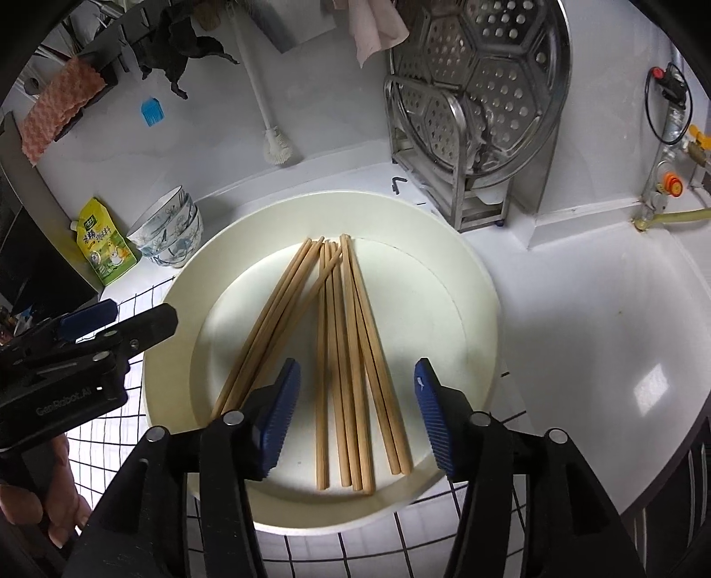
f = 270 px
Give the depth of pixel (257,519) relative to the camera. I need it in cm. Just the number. 11
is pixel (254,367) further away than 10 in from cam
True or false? False.
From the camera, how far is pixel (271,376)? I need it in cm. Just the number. 22
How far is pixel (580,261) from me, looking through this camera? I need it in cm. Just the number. 25
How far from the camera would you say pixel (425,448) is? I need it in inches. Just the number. 7
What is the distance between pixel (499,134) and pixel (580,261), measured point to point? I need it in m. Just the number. 0.20
